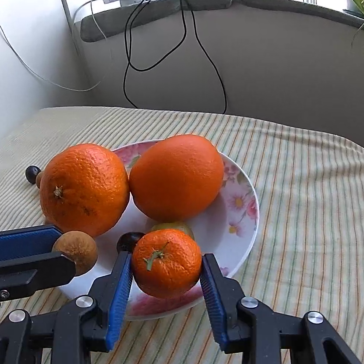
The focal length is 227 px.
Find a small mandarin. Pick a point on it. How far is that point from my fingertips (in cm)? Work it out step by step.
Where the fingertips would meet: pixel (165, 267), depth ≈ 12.9 cm
Small mandarin: pixel (166, 261), depth ≈ 11.0 cm
Forward = object depth - fingertip depth = 11.0 - 12.9 = -1.9 cm
Right of the fingertips ≈ 0.1 cm
Down from the fingertips ≈ -0.8 cm
Total distance = √(forward² + right² + down²) = √((-1.9)² + 0.1² + (-0.8)²) = 2.1 cm
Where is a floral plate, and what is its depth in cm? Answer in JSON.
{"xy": [243, 205], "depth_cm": 17.2}
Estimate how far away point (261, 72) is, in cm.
38.2
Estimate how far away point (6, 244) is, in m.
0.111
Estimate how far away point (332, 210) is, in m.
0.183
